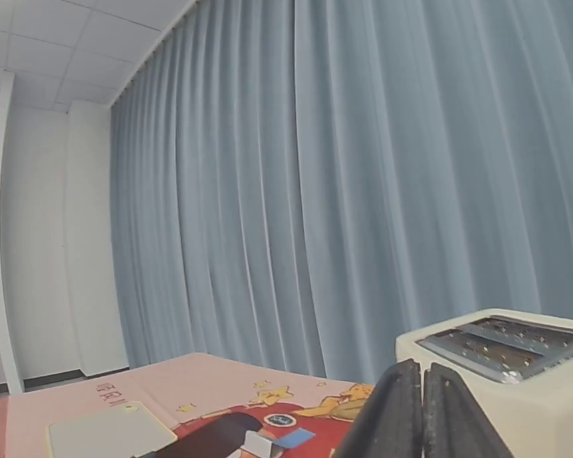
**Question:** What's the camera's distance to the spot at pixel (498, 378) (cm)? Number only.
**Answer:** 17.8

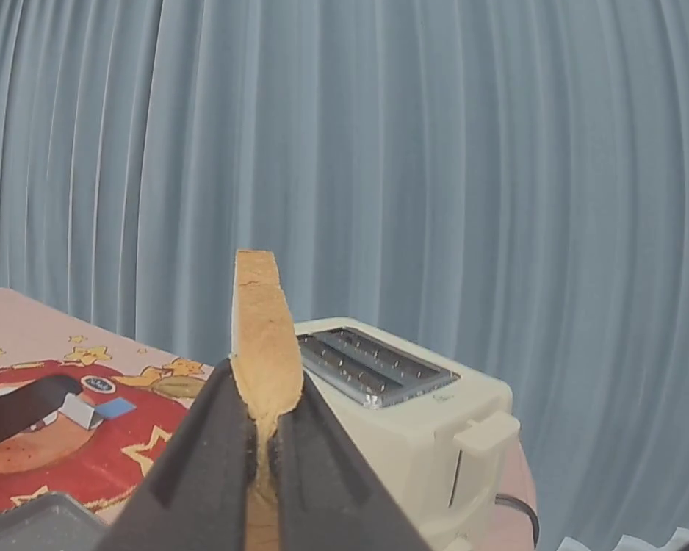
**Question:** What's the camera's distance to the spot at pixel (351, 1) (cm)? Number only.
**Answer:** 93.5

